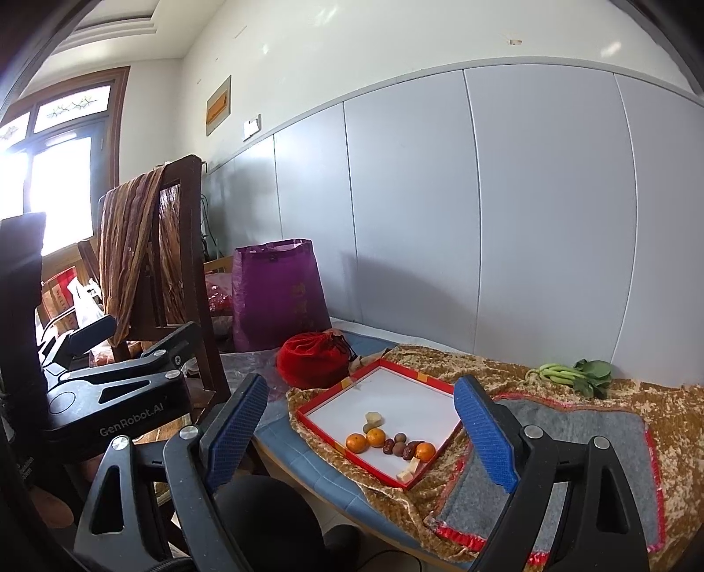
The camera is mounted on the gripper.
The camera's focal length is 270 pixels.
- sensor-to-spot at pixel x=236, y=378 distance: 59 centimetres
- deeper object, the spot at pixel x=278, y=254 vs the spot at pixel x=520, y=202: the spot at pixel x=278, y=254
- the spot at pixel x=138, y=394 distance from lens: 8 centimetres
- camera depth of the spot at pixel x=245, y=223: 125 centimetres
